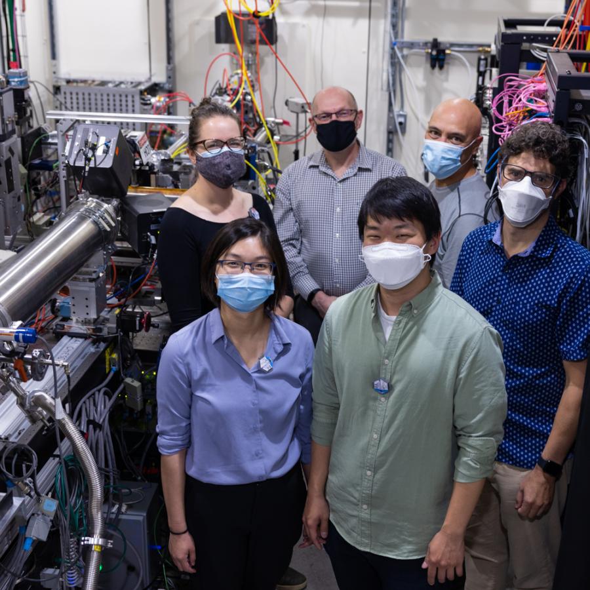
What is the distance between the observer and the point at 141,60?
208 inches

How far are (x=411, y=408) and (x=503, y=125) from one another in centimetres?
125

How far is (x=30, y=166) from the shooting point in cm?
380

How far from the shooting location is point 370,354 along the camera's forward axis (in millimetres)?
1627

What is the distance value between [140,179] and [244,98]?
1845 mm

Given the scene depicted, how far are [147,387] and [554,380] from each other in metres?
1.31

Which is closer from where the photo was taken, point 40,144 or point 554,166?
point 554,166

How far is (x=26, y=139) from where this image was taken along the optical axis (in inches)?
147

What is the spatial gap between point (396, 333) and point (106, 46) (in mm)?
4320

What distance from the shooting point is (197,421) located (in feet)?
5.90

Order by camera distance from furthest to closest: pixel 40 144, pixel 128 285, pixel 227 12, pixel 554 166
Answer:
pixel 227 12 > pixel 40 144 > pixel 128 285 > pixel 554 166

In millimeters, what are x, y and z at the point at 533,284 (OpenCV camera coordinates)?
(543, -25, 1826)

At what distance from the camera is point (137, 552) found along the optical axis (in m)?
2.44

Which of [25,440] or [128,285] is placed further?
[128,285]

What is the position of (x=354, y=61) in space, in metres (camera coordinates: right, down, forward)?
(0.39, -1.50, 5.18)

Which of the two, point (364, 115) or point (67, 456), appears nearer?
point (67, 456)

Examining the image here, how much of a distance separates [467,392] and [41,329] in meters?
1.55

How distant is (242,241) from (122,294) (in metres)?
1.19

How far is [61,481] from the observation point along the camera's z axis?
2.20m

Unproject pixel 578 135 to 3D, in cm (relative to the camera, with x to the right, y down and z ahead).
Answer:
(67, -38, 190)

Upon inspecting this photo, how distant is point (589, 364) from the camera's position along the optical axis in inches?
66.2

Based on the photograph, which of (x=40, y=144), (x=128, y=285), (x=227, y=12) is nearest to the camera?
(x=128, y=285)

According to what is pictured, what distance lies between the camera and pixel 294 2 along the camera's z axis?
5.07 m
